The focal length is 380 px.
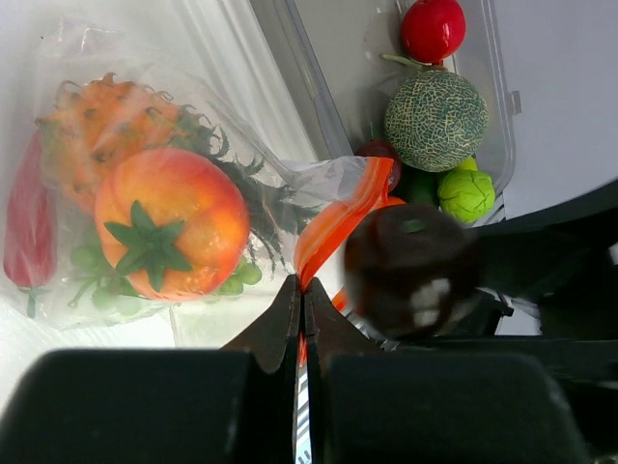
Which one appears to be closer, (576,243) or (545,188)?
(576,243)

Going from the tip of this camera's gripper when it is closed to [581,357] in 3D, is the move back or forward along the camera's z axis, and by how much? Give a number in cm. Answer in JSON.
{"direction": "back", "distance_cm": 2.2}

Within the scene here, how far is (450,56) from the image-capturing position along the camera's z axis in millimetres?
527

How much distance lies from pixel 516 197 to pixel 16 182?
0.758 metres

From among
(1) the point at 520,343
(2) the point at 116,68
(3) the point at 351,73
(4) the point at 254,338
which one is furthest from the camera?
(3) the point at 351,73

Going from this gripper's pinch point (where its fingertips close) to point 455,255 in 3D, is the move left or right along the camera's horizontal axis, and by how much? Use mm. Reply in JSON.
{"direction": "right", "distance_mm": 64}

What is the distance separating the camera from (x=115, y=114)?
29.1 centimetres

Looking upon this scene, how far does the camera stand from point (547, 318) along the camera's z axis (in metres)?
0.196

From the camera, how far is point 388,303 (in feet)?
0.513

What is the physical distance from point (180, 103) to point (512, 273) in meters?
0.300

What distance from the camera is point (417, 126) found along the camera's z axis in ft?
1.375

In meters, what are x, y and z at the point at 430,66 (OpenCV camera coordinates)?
(0.157, -0.222, 0.492)

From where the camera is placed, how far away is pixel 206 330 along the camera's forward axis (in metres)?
0.380

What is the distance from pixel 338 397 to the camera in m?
0.034

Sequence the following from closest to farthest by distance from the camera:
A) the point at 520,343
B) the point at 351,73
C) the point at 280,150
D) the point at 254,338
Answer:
the point at 254,338 → the point at 520,343 → the point at 280,150 → the point at 351,73

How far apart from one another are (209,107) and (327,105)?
150 mm

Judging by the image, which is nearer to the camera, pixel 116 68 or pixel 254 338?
pixel 254 338

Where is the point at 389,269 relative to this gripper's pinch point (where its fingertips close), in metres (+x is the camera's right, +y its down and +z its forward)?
(0.035, -0.005, 0.007)

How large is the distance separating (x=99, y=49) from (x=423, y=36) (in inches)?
14.25

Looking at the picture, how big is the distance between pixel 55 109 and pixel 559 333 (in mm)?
364

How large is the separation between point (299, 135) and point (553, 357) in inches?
13.65

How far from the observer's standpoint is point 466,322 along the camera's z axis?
48.1 centimetres

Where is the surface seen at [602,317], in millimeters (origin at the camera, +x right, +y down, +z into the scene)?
(130, 36, 165)

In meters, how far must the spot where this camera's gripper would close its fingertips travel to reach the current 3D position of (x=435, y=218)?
0.070

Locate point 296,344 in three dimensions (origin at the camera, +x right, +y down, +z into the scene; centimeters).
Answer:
(-0.3, 2.4, 8.4)

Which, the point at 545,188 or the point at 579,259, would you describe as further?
the point at 545,188

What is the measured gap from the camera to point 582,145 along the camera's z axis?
0.589 m
